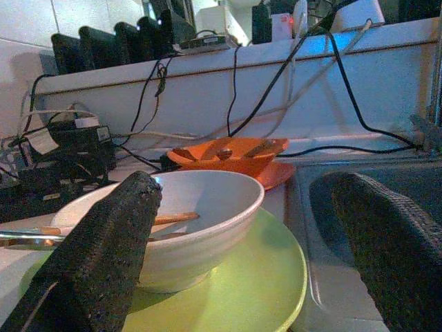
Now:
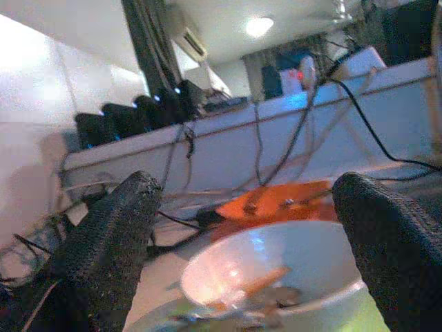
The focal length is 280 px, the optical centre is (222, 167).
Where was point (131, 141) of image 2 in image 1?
[104, 71]
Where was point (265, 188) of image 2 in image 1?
[230, 139]
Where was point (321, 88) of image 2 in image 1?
[308, 38]
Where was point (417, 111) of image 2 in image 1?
[407, 79]
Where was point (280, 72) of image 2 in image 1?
[273, 16]
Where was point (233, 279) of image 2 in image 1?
hidden
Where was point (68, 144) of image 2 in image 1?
[43, 66]
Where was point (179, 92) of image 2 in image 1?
[160, 24]
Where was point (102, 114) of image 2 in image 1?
[79, 38]
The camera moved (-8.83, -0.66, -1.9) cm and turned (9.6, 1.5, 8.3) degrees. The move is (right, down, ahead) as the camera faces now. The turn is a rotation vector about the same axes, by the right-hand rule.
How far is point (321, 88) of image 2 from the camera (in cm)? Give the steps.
In image 1: (308, 38)
Lens distortion: small
With the camera's turn undone = (308, 38) rotated by (-9.6, -1.5, -8.3) degrees = (280, 82)
Parallax in x = 280 - 321 = -41 px
Pixels from centre = 280 - 222 = 58 px
Depth = (focal length * move right - pixels from centre * move ahead) / parallax = (280 * (-8.83) - 58 * (-1.9)) / (-41) = (-2472.4 - (-110.2)) / (-41) = -2362.2 / (-41) = 57.6 cm
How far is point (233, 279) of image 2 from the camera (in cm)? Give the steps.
In image 1: hidden, so can't triangulate
Depth: about 28.1 cm
